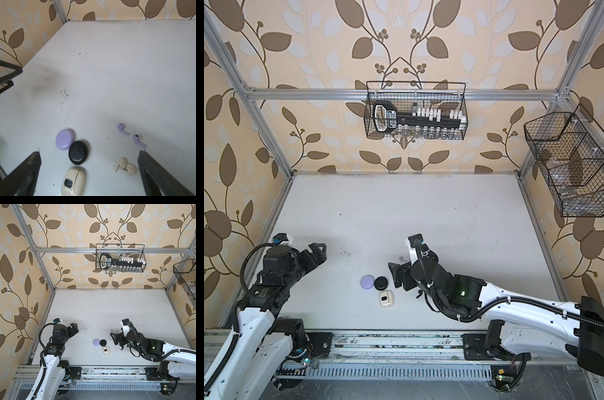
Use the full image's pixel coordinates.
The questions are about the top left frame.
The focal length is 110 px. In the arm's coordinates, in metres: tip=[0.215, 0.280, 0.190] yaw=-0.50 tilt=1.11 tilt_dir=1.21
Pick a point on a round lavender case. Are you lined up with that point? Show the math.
Round lavender case: at (64, 141)
Where the gripper would land if lowered straight down: (111, 171)
Gap right in the picture ≈ -0.108 m
Gap up in the picture ≈ 0.061 m
Picture right, in the arm's axes = (cos(yaw), sin(yaw)) = (cos(-0.50), sin(-0.50)) = (0.878, -0.479)
Picture up, in the arm's axes = (-sin(yaw), cos(yaw)) = (0.479, 0.878)
Move = gap right × picture right + gap up × picture up = -0.108 × (0.878, -0.479) + 0.061 × (0.479, 0.878) = (-0.066, 0.105) m
Target = tip + move = (0.215, 0.280) + (-0.066, 0.105) = (0.149, 0.385) m
Length of the move = √((-0.066)² + 0.105²) = 0.124 m
Lined up (within 0.02 m)? 0.124 ≥ 0.02, so no
